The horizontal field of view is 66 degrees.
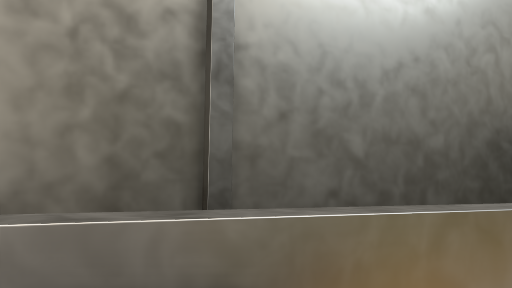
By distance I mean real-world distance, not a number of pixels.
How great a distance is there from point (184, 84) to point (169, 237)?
519 millimetres

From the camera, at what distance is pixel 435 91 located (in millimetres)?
1071

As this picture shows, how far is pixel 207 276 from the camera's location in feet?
1.13

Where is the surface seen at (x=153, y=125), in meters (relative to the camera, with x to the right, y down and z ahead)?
(-0.203, -0.037, 0.776)

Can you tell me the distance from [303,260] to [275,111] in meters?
0.53

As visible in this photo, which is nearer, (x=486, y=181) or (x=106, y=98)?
(x=106, y=98)

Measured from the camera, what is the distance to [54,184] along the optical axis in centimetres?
70.2

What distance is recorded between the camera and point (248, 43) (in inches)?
34.11

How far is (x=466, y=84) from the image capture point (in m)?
1.12

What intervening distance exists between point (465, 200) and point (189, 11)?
88.4cm

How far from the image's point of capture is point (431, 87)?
3.500 feet

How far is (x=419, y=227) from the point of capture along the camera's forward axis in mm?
439

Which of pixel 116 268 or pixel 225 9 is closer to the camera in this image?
pixel 116 268

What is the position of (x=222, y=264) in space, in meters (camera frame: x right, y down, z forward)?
(-0.030, 0.108, 0.349)

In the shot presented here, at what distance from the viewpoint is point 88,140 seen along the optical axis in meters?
0.73

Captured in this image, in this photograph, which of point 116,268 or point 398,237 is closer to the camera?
point 116,268

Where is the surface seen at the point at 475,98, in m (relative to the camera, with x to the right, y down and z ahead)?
(0.634, -0.131, 1.129)

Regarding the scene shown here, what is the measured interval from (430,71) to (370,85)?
0.692ft

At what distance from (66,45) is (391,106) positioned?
2.496 ft

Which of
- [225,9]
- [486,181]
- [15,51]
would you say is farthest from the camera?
[486,181]

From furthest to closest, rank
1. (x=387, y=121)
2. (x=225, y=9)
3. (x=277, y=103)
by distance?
(x=387, y=121), (x=277, y=103), (x=225, y=9)

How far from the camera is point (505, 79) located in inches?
46.63

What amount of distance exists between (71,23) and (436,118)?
91.5 centimetres
